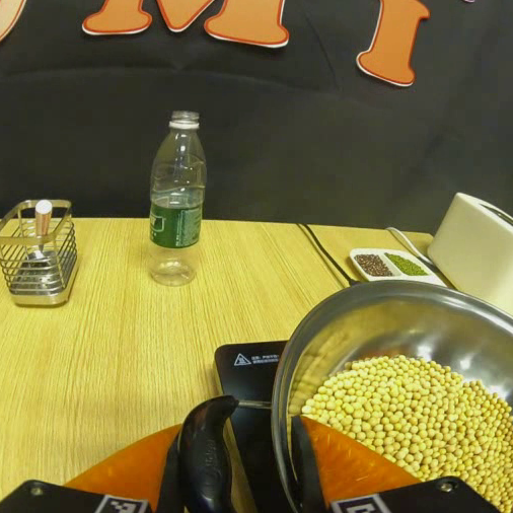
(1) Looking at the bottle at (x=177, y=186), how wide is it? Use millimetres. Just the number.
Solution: 60
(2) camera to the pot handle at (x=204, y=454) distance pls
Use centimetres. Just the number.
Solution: 10.7
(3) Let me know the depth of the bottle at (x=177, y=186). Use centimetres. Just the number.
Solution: 34.1
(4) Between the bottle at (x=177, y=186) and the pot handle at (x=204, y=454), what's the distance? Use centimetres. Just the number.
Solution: 30.3
